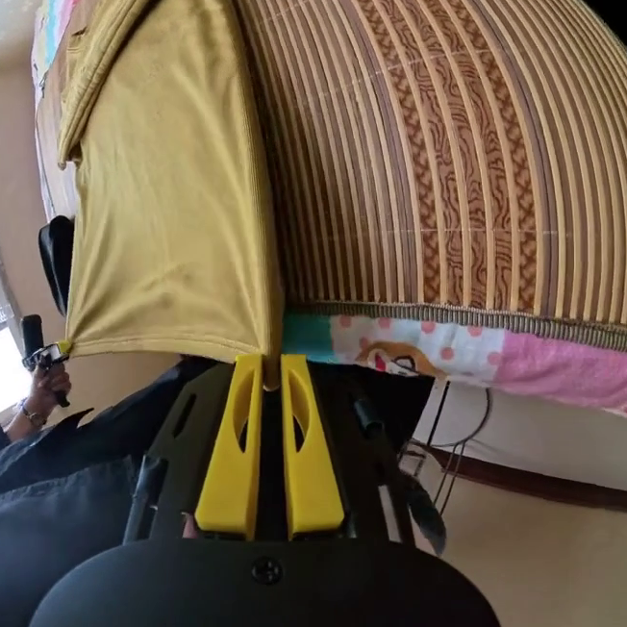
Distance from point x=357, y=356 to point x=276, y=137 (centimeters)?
~19.3 centimetres
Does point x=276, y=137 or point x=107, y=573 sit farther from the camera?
point x=276, y=137
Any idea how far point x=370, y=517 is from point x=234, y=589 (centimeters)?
~3.7 centimetres
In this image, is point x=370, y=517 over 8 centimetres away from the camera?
no
